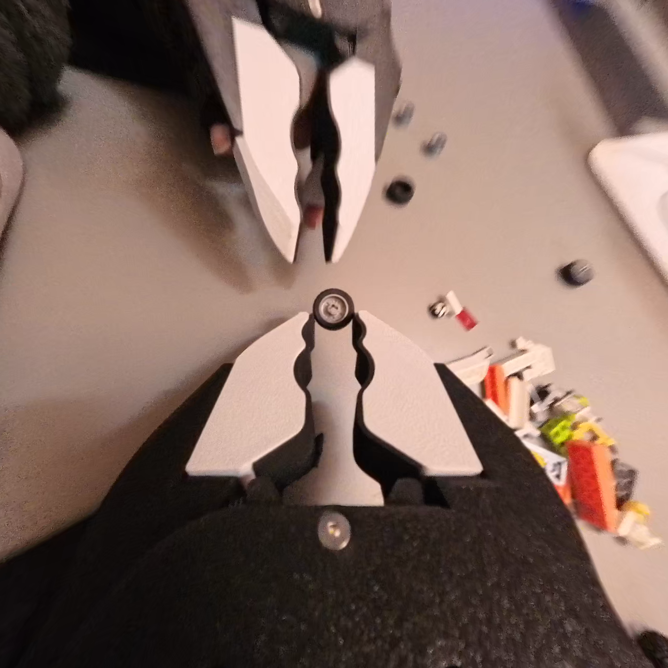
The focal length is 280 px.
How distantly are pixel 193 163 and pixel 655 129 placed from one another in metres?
0.518

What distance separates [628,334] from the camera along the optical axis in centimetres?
23.4

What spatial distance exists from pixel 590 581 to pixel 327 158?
0.572 feet

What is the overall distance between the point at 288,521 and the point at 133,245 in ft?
0.662

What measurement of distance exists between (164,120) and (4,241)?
0.448ft

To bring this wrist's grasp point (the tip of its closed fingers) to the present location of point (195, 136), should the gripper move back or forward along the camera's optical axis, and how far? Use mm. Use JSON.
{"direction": "forward", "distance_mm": 72}

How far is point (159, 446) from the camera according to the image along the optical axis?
68 mm

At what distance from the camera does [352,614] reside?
0.134 ft

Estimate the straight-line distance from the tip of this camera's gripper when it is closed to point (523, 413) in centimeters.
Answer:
14.5

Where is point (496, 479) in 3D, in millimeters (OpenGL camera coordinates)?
(36, -32, -62)

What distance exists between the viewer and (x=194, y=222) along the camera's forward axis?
7.67 inches

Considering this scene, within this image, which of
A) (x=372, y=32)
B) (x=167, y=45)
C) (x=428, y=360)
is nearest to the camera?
(x=428, y=360)

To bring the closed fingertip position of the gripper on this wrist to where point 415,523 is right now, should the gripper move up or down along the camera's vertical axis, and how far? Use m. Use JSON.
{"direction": "down", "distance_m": 0.043}

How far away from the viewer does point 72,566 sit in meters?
0.115

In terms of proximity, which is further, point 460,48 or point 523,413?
point 460,48

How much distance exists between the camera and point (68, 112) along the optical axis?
0.203 m

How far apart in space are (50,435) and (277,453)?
0.155 meters

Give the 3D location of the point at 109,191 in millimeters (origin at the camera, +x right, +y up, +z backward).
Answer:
(-152, 97, -191)

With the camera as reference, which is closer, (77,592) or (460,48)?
(77,592)

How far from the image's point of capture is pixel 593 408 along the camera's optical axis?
0.207 m

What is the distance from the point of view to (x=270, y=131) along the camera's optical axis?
0.123 meters

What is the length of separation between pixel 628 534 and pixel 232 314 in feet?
0.917

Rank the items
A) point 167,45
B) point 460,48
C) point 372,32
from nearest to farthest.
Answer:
point 372,32
point 167,45
point 460,48

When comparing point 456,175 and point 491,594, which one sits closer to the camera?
point 491,594

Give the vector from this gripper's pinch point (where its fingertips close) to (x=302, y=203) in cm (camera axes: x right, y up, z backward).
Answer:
(-2.3, 8.8, -6.3)

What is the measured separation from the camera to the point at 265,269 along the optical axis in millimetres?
194

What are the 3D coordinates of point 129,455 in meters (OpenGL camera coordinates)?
(-0.107, -0.064, -0.148)
